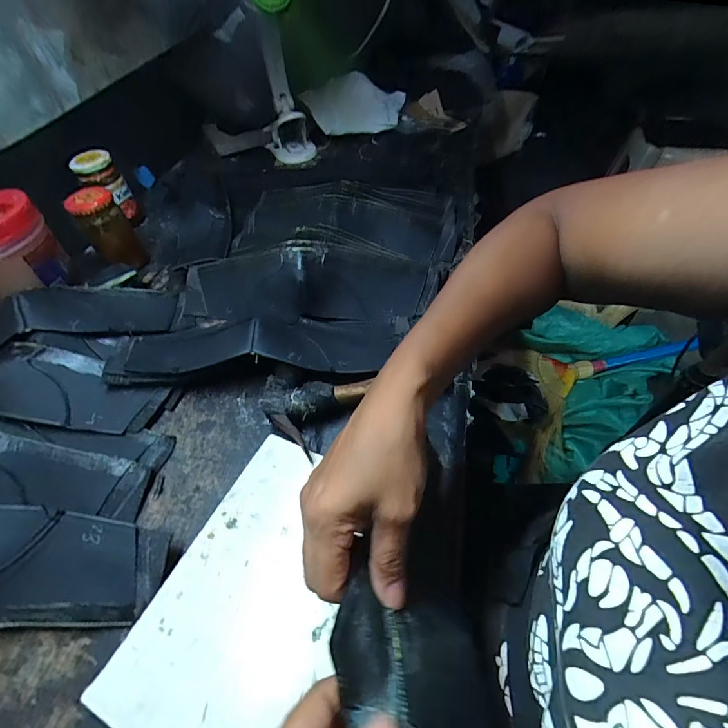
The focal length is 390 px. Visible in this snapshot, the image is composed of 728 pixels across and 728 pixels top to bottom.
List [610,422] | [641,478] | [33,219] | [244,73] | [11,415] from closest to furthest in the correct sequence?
1. [641,478]
2. [11,415]
3. [33,219]
4. [244,73]
5. [610,422]

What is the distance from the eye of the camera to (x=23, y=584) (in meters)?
0.293

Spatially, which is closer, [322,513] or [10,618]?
[322,513]

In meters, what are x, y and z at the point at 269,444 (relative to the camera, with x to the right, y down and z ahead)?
(-0.091, 0.077, 0.371)

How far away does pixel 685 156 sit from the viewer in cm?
113.7

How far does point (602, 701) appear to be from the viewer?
17.0 cm

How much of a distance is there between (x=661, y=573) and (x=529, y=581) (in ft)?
0.491

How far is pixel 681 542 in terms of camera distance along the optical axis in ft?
0.544

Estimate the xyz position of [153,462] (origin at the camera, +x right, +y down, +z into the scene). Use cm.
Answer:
(-20.9, 9.7, 38.3)

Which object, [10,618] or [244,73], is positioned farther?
[244,73]

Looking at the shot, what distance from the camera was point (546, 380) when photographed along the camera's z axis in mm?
1001

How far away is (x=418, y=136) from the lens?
808 mm

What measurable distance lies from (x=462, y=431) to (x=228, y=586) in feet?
0.805

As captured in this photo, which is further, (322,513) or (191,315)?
(191,315)

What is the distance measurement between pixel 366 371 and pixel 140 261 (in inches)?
16.04

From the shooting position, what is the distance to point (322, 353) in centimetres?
42.7

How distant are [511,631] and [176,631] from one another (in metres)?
0.247

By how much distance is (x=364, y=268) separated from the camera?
478 mm

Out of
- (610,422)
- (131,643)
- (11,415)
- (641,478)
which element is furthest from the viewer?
(610,422)

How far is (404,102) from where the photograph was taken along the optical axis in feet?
2.672

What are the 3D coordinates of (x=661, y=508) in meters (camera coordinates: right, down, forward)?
(0.136, 0.066, 0.176)

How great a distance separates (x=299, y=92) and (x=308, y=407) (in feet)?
2.598

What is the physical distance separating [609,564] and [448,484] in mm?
180
